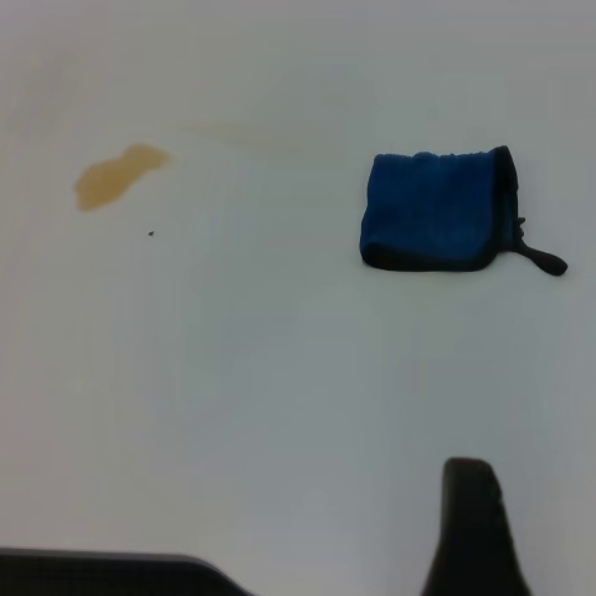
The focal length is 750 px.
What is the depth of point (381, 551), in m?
0.459
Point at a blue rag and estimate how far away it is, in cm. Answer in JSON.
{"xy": [442, 211], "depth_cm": 58.4}
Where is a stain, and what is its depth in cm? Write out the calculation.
Pixel: (106, 180)
Edge pixels: (79, 199), (156, 147)
Apparent size = √((156 − 79)² + (199 − 147)²) = 93 px
Real size ≈ 7.8 cm
Depth = focal length × real size ÷ apparent size = 750 × 7.8 ÷ 93 = 62.9 cm
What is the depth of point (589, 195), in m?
0.602
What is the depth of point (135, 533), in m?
0.471
